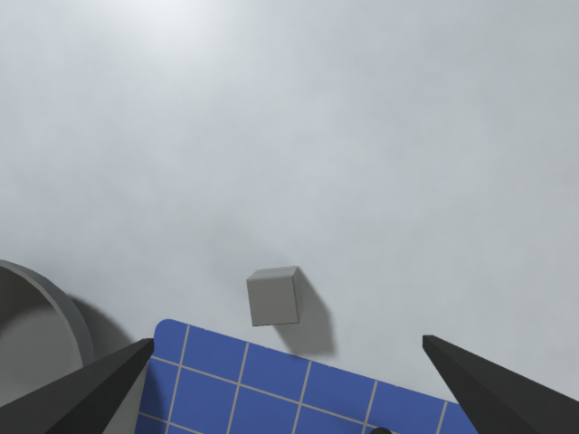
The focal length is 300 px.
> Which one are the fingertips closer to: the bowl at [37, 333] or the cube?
cube
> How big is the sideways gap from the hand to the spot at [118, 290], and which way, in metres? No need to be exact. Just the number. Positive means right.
-0.12
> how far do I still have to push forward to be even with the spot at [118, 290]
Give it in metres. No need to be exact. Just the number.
0.10
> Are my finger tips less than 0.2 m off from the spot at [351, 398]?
yes
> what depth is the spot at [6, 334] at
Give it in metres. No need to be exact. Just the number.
0.22
